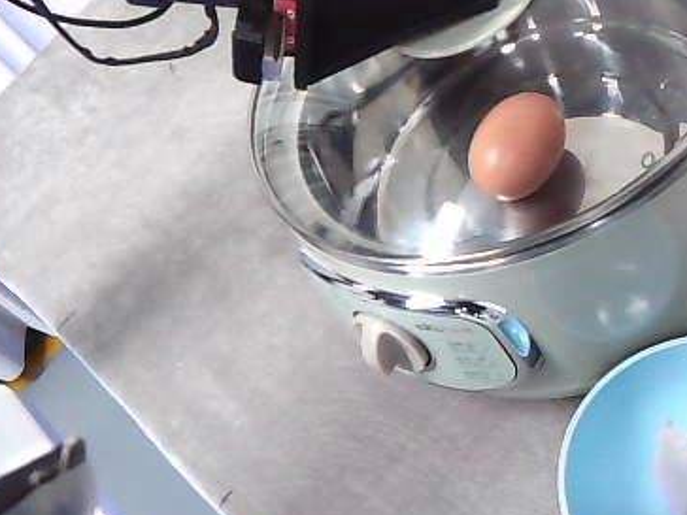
How much more remote from the camera is the point at 168,242 than the point at 436,195?
15.2cm
What depth would a depth sensor at the camera report for the brown egg near 518,142?
40.3cm
distance from camera to the point at 621,446?
35.7cm
